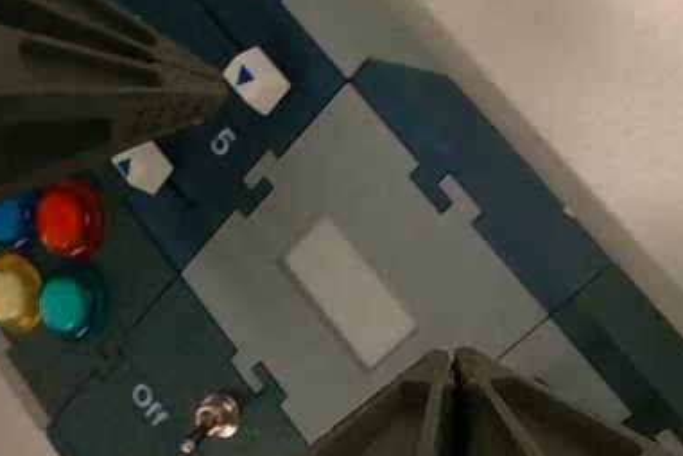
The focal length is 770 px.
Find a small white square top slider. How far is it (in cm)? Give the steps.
Location: (253, 74)
Endpoints: (234, 57), (279, 101)
Apparent size = sqrt((279 - 234)**2 + (101 - 57)**2) = 63 px
Actual size ~ 2.0 cm
Depth = focal length * actual size / apparent size = 770 * 2.0 / 63 = 24.4 cm
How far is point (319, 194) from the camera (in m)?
0.26
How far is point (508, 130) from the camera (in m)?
0.32
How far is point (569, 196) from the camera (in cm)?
30.8
